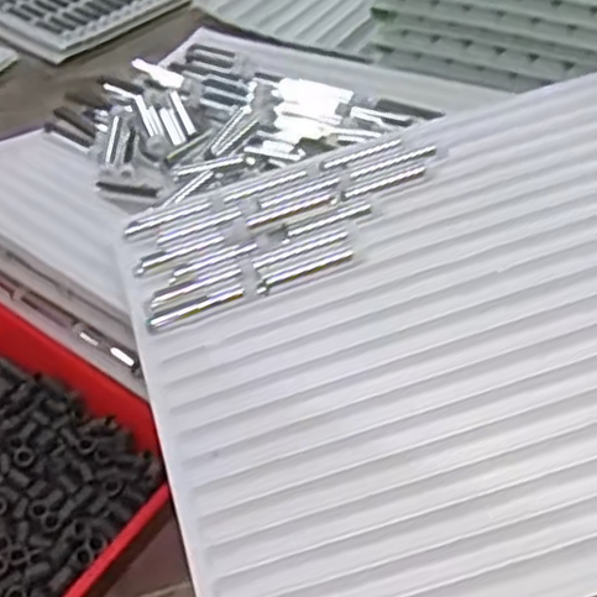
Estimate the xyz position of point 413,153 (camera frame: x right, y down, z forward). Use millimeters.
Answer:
(73, -93, 565)

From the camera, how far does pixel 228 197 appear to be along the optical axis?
559 mm

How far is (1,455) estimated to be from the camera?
55.0 centimetres

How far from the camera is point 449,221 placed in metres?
0.512

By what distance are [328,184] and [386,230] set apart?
0.191 feet

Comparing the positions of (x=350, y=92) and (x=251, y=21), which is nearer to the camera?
(x=350, y=92)

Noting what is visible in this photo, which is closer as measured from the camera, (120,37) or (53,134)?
(53,134)

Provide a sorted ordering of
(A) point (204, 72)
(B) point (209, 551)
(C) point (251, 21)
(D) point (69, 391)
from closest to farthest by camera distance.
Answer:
(B) point (209, 551)
(D) point (69, 391)
(A) point (204, 72)
(C) point (251, 21)

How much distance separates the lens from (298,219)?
53.2 centimetres

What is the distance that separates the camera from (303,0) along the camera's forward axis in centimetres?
99.9

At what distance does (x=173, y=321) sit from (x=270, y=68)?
1.076 ft

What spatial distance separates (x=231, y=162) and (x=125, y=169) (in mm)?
81

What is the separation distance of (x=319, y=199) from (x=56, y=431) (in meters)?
0.226

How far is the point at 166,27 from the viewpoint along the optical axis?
102.6 cm

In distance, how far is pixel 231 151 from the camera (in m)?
0.625

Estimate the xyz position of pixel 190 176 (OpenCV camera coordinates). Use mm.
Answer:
(-74, -85, 604)

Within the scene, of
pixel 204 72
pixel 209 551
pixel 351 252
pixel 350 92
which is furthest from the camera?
pixel 204 72

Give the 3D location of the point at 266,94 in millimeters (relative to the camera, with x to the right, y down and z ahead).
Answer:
(-25, -161, 689)

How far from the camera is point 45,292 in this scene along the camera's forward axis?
0.591 m

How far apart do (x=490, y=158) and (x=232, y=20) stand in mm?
563

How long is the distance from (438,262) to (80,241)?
0.236 metres

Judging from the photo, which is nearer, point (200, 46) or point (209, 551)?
point (209, 551)

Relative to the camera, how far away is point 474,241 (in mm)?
503
